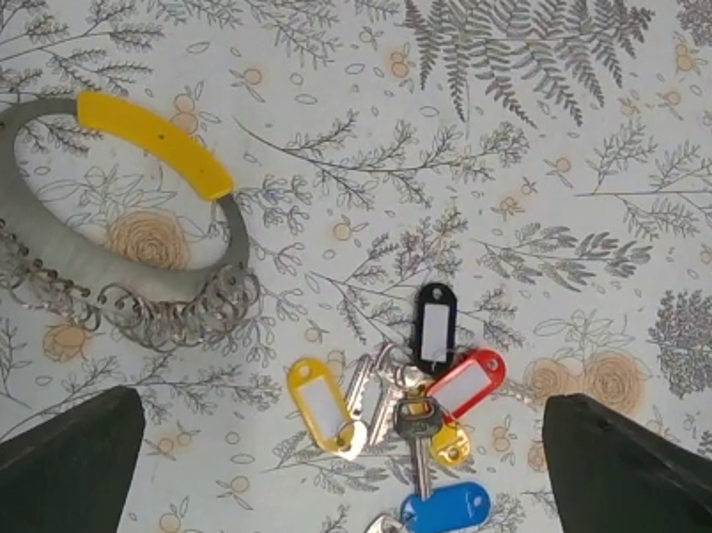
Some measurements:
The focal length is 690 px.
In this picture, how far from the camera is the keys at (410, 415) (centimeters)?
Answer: Approx. 34.9 cm.
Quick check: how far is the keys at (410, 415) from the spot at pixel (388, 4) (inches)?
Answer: Approx. 8.5 in.
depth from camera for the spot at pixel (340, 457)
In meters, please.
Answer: Approx. 0.340 m.
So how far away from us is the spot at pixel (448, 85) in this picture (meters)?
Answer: Approx. 0.380 m.
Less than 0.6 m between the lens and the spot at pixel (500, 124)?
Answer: Yes.
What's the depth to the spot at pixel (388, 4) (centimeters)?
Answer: Approx. 37.6 cm.
